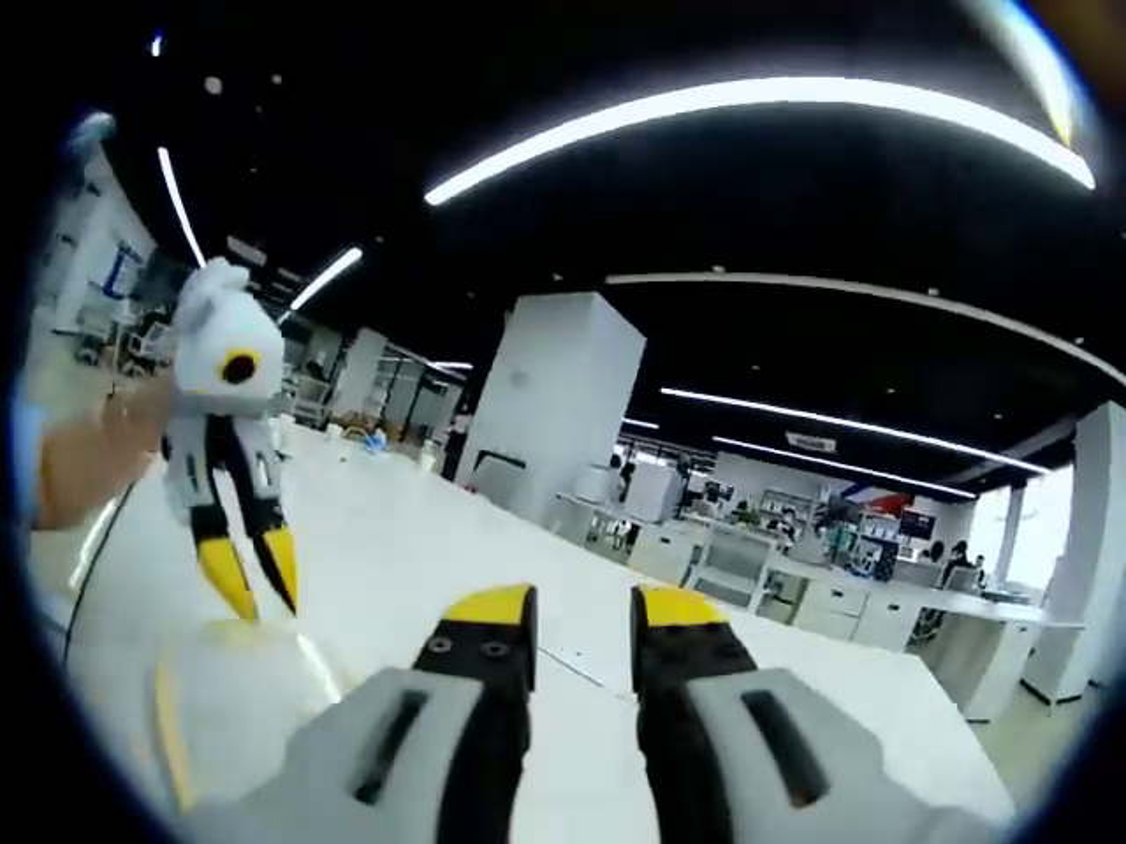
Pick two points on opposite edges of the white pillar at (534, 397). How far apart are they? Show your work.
Physical span ≈ 147.2 cm
Edges: (486, 382), (620, 425)
Span in the image = √((620 − 486)² + (425 − 382)²) = 141 px
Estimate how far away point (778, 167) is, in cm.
146.2
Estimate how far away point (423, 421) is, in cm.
490.2
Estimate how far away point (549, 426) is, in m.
3.15
